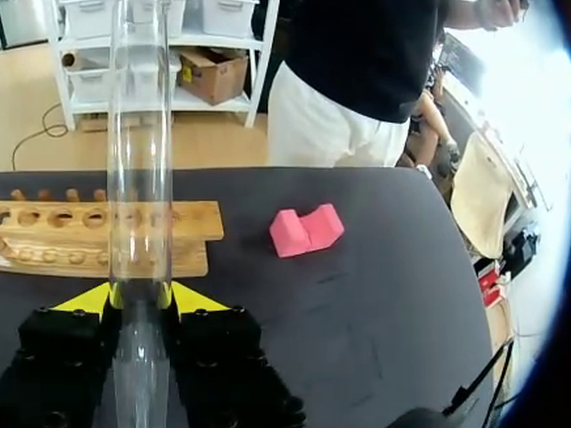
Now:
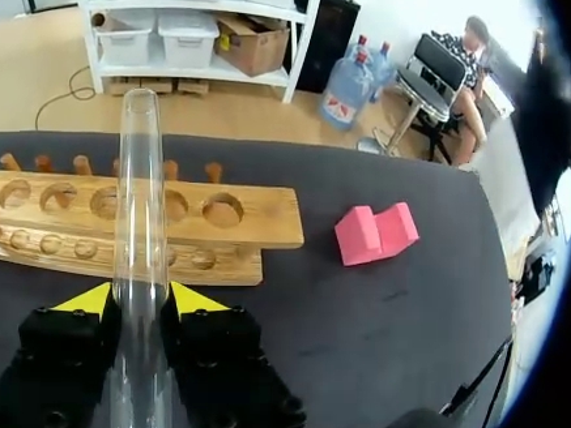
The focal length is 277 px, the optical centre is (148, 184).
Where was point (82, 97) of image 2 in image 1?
[55, 134]
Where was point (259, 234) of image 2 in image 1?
[191, 233]
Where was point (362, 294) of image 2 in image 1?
[298, 278]
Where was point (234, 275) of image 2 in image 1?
[184, 268]
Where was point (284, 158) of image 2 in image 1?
[225, 180]
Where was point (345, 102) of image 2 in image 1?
hidden
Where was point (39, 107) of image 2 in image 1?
[15, 145]
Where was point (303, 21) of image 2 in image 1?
[260, 48]
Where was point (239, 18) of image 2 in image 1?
[200, 51]
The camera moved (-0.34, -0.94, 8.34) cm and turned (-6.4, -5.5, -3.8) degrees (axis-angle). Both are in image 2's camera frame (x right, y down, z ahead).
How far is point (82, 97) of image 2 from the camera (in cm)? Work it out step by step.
Same point in image 1: (55, 134)
Lens distortion: small
Without the rotation = (55, 134) rotated by (6.4, 5.5, 3.8) degrees = (86, 98)
Shift in x = 86 − 82 = 4 px, too small to triangulate
Depth ≈ 158.3 cm
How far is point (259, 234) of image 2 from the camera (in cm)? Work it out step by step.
Same point in image 1: (191, 233)
Lens distortion: too large to triangulate
Depth ≈ 13.1 cm
